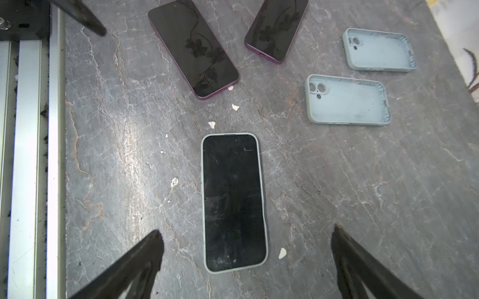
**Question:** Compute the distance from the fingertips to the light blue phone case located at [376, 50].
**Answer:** Around 40.2 centimetres.

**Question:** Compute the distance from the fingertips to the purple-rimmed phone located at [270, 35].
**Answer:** Around 28.4 centimetres.

